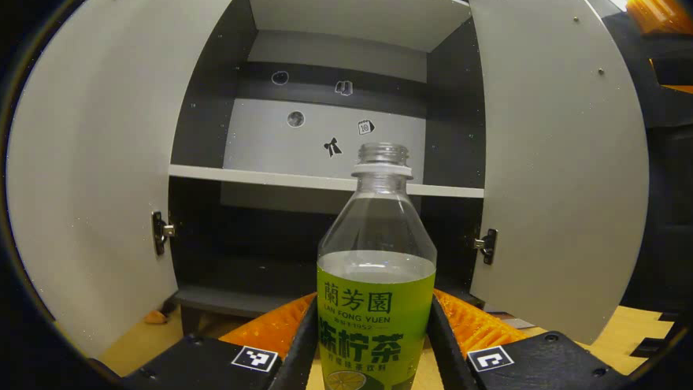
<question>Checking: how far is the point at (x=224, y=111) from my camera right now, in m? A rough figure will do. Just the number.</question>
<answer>0.48</answer>
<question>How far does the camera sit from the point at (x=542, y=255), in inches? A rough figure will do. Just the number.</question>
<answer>9</answer>
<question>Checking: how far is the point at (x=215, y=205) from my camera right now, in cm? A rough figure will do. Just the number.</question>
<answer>48</answer>
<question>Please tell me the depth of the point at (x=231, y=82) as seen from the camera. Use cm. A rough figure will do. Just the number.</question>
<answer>46</answer>
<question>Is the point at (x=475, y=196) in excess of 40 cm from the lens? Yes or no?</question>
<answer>No</answer>
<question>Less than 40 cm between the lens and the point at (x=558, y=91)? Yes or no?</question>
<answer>Yes</answer>
